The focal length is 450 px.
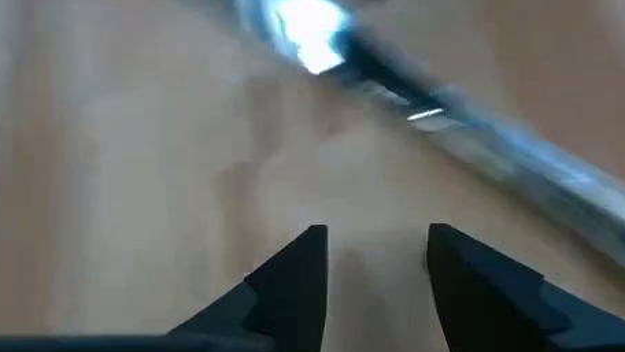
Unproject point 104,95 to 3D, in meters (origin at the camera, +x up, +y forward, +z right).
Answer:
(0.029, 0.161, -0.073)

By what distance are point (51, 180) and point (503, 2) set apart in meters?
0.16

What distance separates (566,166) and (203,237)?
0.10 meters

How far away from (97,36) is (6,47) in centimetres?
4.6

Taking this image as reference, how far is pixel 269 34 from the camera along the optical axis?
14.5cm

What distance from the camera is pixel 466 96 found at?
11.7cm

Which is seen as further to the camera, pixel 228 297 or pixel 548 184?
pixel 548 184

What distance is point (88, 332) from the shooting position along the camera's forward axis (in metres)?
0.14

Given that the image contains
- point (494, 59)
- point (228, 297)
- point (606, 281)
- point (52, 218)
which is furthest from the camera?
point (52, 218)

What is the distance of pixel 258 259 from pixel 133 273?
4.1 centimetres

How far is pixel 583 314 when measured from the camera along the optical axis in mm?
61

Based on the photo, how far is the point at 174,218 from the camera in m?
0.14

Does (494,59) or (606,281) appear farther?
(494,59)

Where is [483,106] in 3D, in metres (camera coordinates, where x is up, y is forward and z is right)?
(0.019, 0.115, 0.045)

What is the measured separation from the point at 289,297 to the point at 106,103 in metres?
0.12

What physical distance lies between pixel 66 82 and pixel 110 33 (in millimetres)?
24

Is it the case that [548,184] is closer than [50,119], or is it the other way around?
[548,184]

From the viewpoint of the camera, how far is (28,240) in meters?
0.15

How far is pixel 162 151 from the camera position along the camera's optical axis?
0.478 feet

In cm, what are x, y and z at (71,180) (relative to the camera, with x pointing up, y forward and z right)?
(-0.1, 15.5, -8.1)

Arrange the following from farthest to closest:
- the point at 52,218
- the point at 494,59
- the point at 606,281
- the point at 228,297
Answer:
the point at 52,218 > the point at 494,59 > the point at 606,281 > the point at 228,297

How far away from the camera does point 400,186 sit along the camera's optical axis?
0.383 ft

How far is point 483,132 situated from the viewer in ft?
0.37
